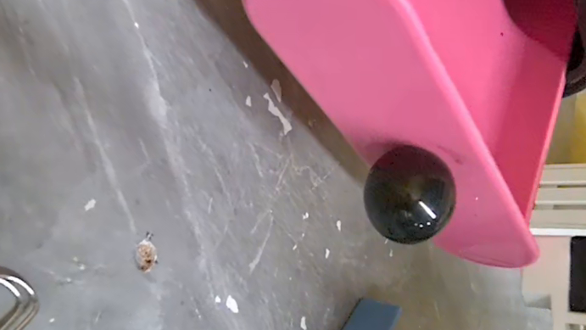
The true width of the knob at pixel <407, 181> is 3.0 cm.
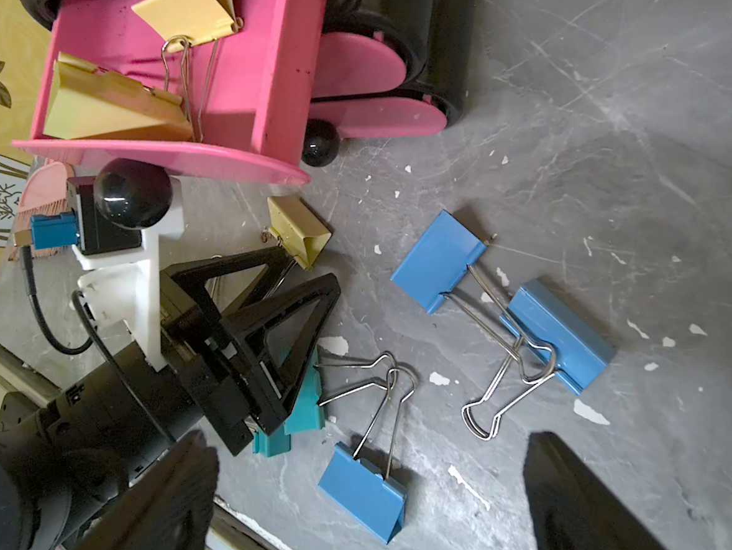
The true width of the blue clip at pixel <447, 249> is 3.3 cm.
